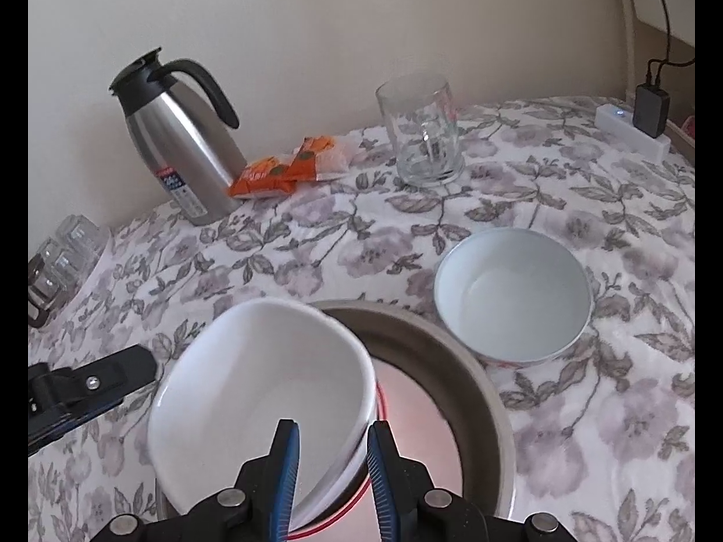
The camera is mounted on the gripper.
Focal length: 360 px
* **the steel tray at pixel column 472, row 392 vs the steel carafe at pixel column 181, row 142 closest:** steel tray
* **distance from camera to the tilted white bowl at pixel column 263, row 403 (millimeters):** 177
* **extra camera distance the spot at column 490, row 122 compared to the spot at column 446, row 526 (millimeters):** 414
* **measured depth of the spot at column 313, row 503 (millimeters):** 112
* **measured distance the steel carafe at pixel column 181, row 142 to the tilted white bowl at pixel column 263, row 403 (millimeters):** 398
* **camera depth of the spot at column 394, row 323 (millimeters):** 235
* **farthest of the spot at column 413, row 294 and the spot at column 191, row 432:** spot at column 413, row 294
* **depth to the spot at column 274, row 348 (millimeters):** 178
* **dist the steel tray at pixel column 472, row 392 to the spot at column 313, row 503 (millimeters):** 115
